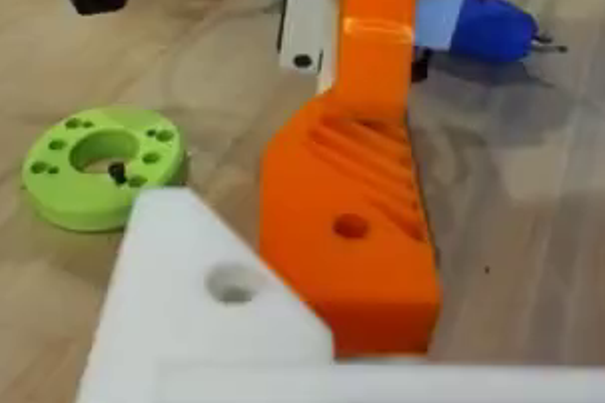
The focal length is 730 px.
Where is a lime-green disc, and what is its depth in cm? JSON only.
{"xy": [76, 192], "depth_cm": 37.9}
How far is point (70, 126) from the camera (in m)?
0.43
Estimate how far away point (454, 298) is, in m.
0.35
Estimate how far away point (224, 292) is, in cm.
14.0
